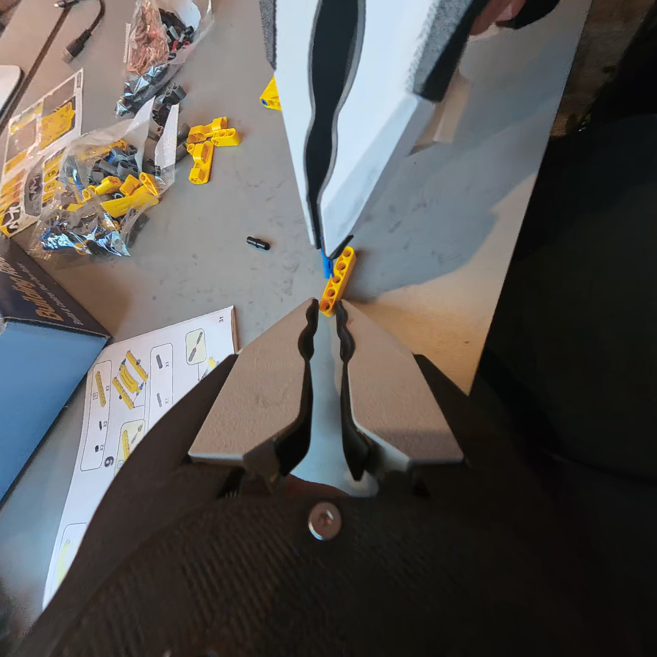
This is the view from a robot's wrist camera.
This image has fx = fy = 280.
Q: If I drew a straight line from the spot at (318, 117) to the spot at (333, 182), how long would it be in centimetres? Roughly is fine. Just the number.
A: 2
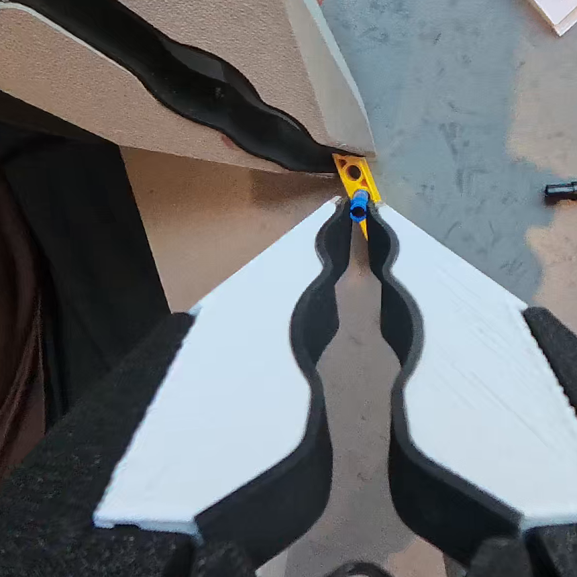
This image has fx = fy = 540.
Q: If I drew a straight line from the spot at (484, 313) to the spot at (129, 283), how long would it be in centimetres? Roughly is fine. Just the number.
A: 26
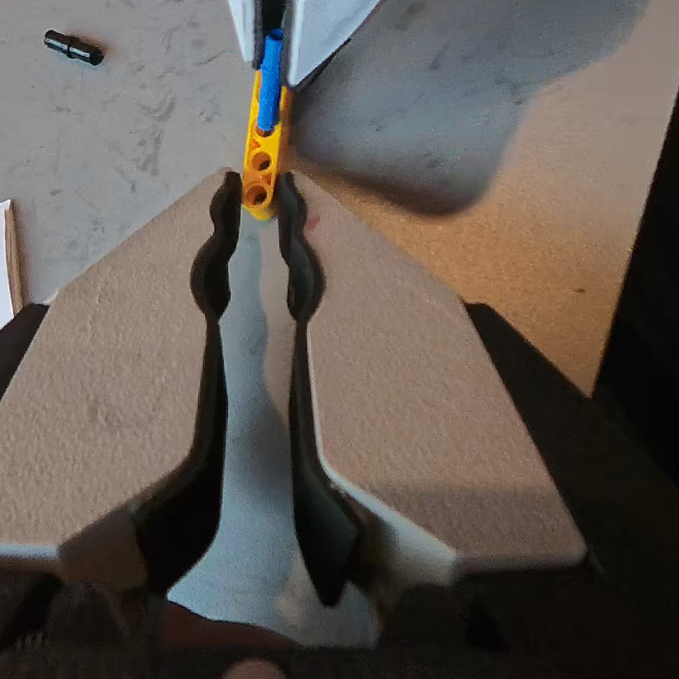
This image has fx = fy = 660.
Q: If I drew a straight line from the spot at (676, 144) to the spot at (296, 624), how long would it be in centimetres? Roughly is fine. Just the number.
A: 21
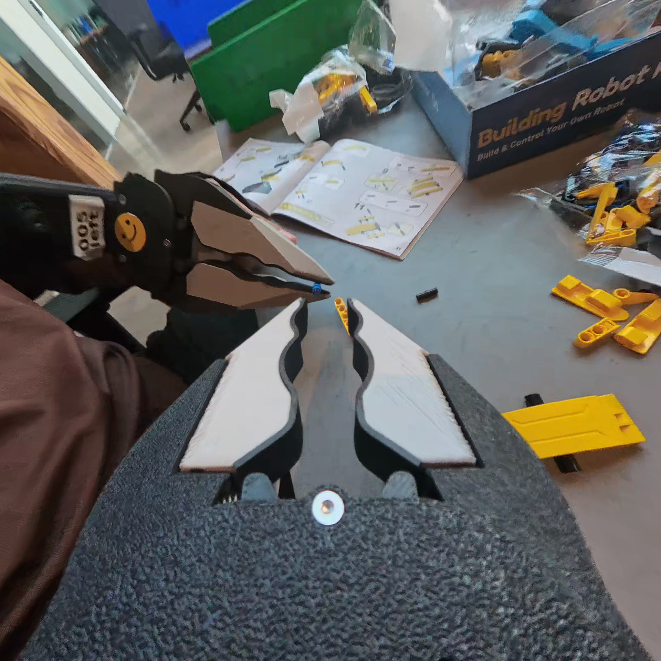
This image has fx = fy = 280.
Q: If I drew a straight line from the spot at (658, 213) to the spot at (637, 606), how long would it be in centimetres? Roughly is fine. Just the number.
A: 21
